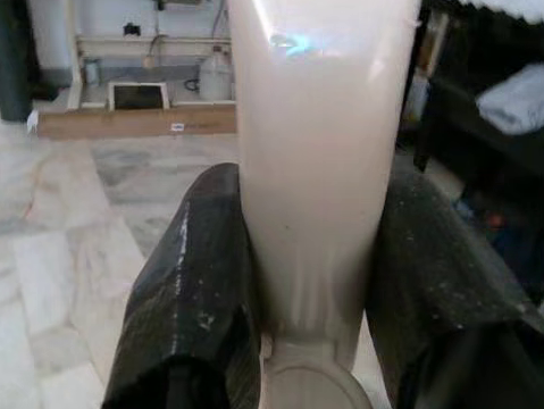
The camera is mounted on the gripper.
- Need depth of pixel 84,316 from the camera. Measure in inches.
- 41.5 inches.
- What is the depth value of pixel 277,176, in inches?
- 2.5 inches.
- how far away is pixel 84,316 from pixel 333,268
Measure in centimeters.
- 110.8 centimeters.
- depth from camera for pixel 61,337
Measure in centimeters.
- 99.9 centimeters.
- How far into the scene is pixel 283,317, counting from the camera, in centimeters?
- 7.3 centimeters.
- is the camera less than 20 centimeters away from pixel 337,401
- Yes.
